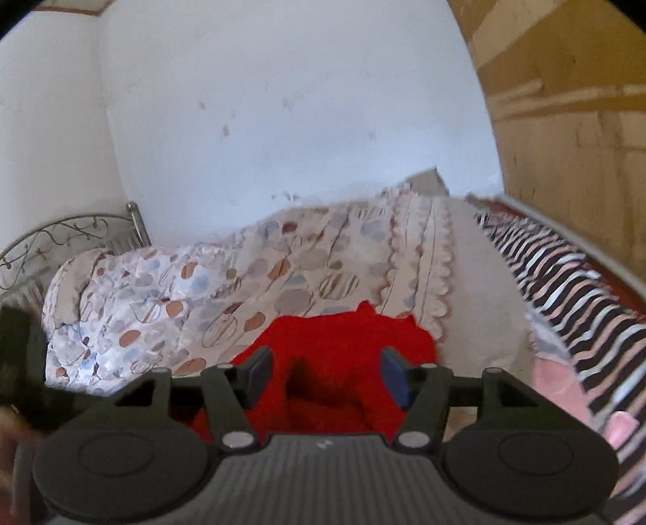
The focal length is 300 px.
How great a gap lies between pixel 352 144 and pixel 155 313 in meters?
1.184

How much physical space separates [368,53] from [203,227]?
1410mm

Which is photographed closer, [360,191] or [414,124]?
[414,124]

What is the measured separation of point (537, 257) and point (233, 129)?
1.585 m

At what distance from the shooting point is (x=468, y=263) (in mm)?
488

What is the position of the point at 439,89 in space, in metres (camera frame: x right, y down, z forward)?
(0.543, -0.922, 1.161)

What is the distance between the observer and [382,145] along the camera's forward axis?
1353 mm

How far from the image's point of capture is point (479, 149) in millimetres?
1237

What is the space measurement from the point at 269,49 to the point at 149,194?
1248 millimetres

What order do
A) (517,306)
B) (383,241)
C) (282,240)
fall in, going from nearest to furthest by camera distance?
1. (517,306)
2. (383,241)
3. (282,240)

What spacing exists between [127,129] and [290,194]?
1374 mm

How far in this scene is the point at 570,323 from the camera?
316 millimetres

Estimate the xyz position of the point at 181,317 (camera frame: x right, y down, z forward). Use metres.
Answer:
(-0.352, 0.089, 0.660)

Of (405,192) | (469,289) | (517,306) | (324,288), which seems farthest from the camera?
(405,192)

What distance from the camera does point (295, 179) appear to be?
60.14 inches

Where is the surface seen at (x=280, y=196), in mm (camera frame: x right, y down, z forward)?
(-257, -460, 1584)

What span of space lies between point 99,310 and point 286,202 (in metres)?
1.102

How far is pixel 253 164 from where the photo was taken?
1539 mm

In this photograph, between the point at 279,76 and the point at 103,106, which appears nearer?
the point at 279,76

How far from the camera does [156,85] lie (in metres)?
1.416

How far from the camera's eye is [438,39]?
3.403 ft

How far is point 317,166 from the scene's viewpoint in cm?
147.1

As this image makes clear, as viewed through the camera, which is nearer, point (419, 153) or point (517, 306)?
point (517, 306)
